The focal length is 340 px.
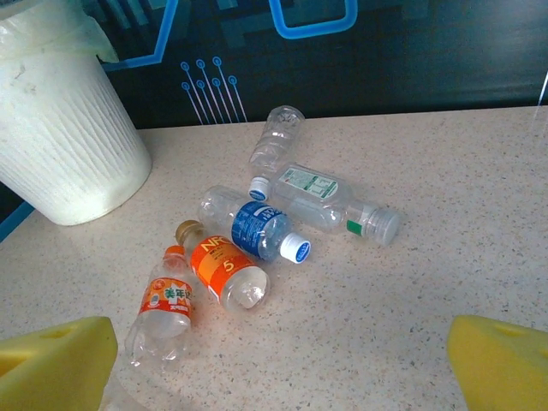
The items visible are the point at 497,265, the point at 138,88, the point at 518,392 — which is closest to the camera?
the point at 518,392

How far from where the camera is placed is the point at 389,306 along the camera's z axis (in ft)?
1.122

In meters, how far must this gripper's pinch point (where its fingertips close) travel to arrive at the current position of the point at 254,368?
0.272

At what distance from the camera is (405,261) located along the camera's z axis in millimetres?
372

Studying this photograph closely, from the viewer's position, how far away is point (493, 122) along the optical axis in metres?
0.492

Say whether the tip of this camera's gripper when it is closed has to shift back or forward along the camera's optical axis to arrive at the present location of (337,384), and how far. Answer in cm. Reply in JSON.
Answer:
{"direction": "forward", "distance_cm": 21.1}

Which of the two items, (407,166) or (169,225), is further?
(169,225)

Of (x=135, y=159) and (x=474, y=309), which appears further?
(x=135, y=159)

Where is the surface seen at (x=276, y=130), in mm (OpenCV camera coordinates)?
(3, -120, 513)

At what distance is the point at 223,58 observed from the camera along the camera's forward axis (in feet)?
2.003

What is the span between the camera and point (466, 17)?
0.455 meters

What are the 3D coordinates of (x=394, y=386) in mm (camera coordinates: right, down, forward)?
(104, 156, 291)

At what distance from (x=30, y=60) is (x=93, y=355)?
1.563 feet

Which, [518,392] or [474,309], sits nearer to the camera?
[518,392]

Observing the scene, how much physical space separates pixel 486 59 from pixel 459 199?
23.3 centimetres

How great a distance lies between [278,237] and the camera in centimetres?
38.9

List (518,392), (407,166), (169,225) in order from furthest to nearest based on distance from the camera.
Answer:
(169,225), (407,166), (518,392)

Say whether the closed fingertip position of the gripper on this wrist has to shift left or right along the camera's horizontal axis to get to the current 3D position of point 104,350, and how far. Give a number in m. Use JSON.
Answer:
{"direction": "left", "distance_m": 0.047}

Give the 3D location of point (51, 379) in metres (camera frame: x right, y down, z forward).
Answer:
(-0.047, 0.036, 0.070)

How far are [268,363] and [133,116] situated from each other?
0.672 metres

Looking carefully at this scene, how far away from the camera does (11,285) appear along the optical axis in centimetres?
52.0

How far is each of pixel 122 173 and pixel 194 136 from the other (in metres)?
0.181

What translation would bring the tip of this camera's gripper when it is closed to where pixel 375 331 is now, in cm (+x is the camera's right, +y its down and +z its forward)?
(9.7, 8.6, 23.5)

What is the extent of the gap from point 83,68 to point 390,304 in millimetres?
516

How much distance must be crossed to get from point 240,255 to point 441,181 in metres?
0.280

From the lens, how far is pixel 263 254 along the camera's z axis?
0.393 meters

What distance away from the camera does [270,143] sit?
499 mm
